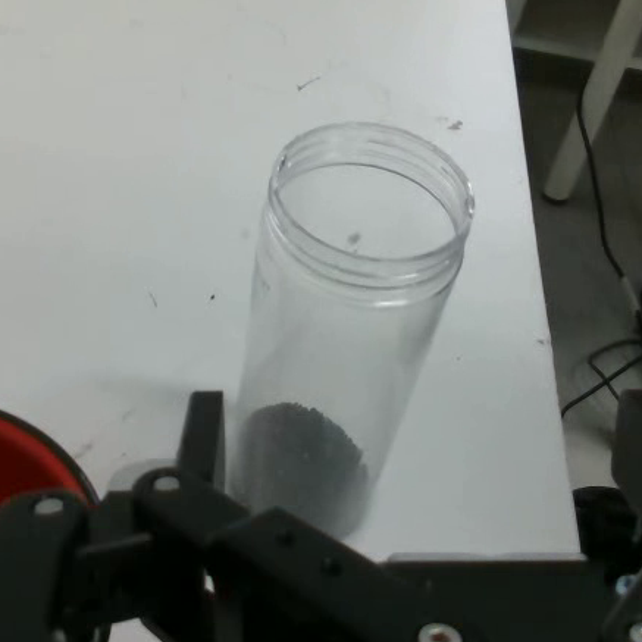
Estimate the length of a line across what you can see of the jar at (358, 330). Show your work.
True span ≈ 6.0 cm
Edge pixels: (250, 304), (428, 348)
Span in pixels = √((428 − 250)² + (348 − 304)²) = 183 px
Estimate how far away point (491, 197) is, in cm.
53.2
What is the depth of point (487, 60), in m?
0.621
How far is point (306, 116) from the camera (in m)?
0.564
